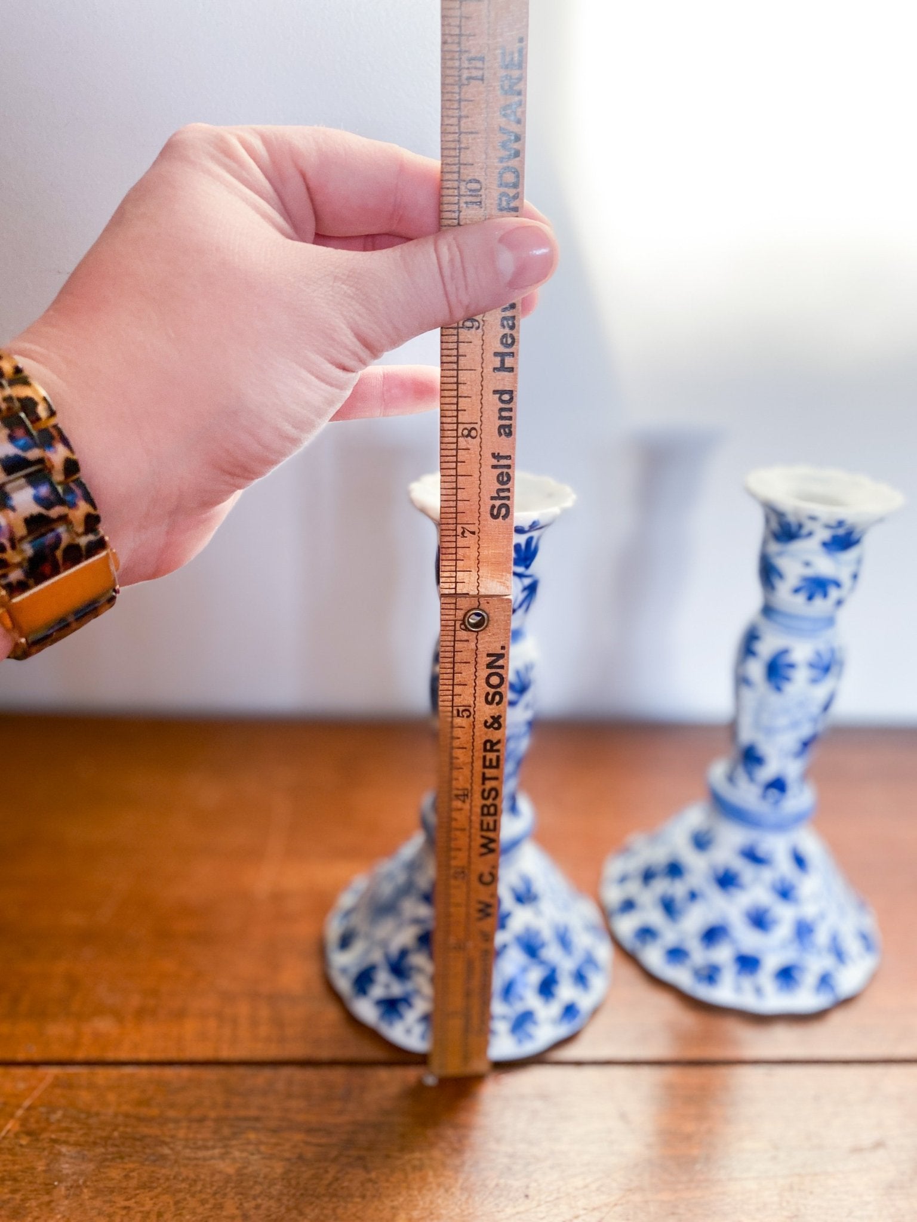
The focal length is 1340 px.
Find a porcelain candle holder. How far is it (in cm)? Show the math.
Location: (526, 892)
Edges: (492, 1058), (526, 477)
Span in pixels = √((526 − 492)² + (1058 − 477)²) = 582 px
Actual span ≈ 18.8 cm
Distance = focal length × actual span / span in pixels = 1340 × 18.8 / 582 = 43.3 cm
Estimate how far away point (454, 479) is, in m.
0.332
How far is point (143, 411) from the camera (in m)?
0.333
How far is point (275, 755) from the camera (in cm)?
56.0
